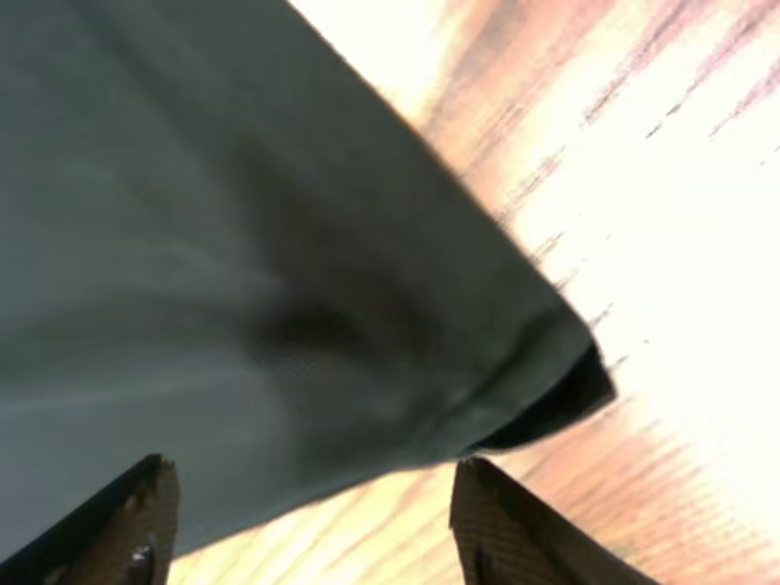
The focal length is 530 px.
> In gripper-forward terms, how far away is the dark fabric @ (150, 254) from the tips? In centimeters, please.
4.4 centimeters.
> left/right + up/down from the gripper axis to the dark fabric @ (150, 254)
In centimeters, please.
Left: 3.9 centimeters / up: 2.7 centimeters.
